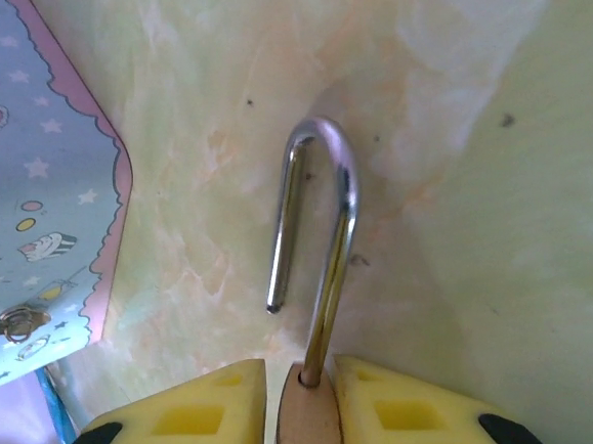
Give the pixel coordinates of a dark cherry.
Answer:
This photo doesn't show any dark cherry.
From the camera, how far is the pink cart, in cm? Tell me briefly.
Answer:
I don't see the pink cart anywhere in the frame.
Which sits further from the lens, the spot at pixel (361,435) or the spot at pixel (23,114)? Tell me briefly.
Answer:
Probably the spot at pixel (23,114).
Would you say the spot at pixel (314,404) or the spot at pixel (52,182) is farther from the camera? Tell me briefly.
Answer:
Farther: the spot at pixel (52,182)
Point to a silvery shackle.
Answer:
(332,280)
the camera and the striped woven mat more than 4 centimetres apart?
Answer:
I can't answer that: there isn't a striped woven mat in the photo.
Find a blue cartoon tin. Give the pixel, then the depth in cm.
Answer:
(24,178), 11.8 centimetres
